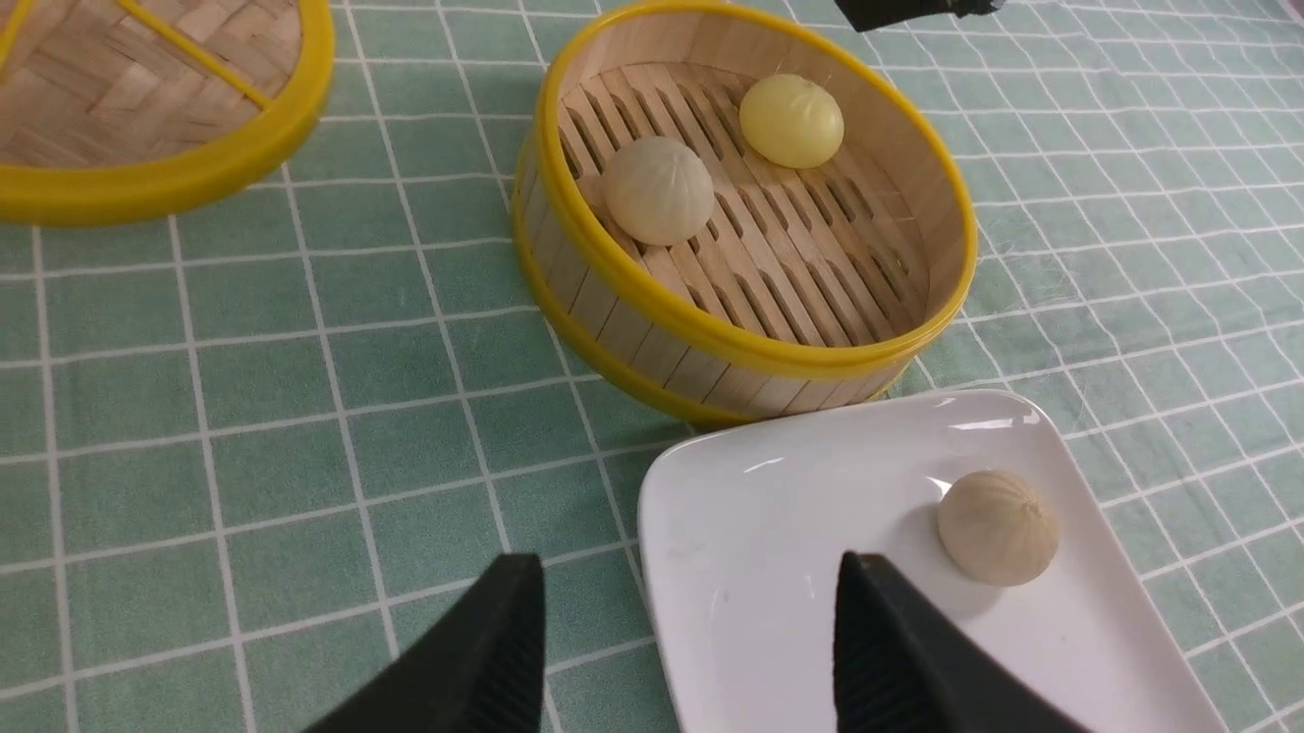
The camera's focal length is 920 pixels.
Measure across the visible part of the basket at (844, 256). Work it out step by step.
Physical size ≈ 20.4 cm
Edge pixels: (545, 79), (913, 354)
Size in pixels = √((913 − 545)² + (354 − 79)²) = 459 px
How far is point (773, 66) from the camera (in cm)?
51.1
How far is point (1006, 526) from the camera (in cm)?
39.5
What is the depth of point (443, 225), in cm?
43.6
